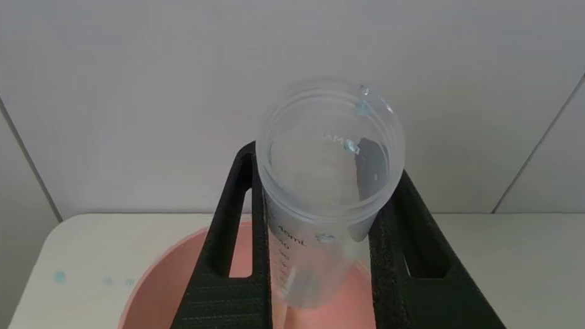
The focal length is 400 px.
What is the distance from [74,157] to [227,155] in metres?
0.117

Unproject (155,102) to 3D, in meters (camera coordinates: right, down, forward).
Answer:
(-0.094, -0.042, 0.271)

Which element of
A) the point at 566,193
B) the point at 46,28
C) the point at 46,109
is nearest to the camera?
the point at 46,28

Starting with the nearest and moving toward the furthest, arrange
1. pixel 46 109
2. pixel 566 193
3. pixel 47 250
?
1. pixel 46 109
2. pixel 47 250
3. pixel 566 193

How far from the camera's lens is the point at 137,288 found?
228 mm

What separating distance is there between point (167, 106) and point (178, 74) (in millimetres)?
28

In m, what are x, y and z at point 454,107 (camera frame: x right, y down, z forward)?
(0.118, -0.041, 0.297)

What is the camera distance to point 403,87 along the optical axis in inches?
11.05

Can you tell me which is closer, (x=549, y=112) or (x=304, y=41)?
(x=304, y=41)

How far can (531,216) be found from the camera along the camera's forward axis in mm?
390

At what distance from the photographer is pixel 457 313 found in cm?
7.0

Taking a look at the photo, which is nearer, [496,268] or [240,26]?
[240,26]

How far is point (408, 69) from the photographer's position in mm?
270

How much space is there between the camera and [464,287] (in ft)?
0.245

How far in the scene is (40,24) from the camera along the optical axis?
22.6cm

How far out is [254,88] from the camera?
0.890 feet

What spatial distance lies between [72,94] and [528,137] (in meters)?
0.340

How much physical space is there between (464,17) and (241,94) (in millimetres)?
147

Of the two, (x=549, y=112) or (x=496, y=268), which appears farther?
(x=496, y=268)

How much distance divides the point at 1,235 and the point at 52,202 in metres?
0.077

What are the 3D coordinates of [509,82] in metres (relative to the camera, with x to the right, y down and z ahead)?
(0.151, -0.057, 0.285)

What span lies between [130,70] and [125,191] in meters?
0.120

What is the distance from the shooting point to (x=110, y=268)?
318 mm
